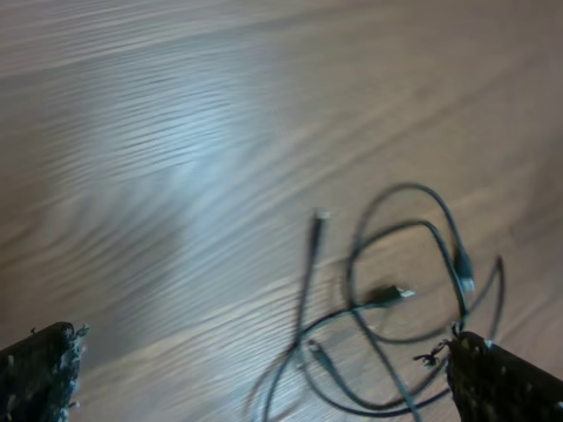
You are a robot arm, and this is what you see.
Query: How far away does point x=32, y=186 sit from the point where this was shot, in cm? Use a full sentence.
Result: Along the camera's viewing axis, point x=32, y=186 is 25.5 cm out.
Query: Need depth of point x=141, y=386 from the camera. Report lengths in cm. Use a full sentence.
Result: In this image, the depth of point x=141, y=386 is roughly 29.3 cm.
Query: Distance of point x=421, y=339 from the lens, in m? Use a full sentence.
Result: From the viewpoint of this photo, point x=421, y=339 is 0.404 m away.
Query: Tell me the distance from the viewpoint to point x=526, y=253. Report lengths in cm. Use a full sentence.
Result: The depth of point x=526, y=253 is 46.0 cm.
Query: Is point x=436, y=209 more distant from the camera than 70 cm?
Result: Nope
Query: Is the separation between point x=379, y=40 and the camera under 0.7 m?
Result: Yep
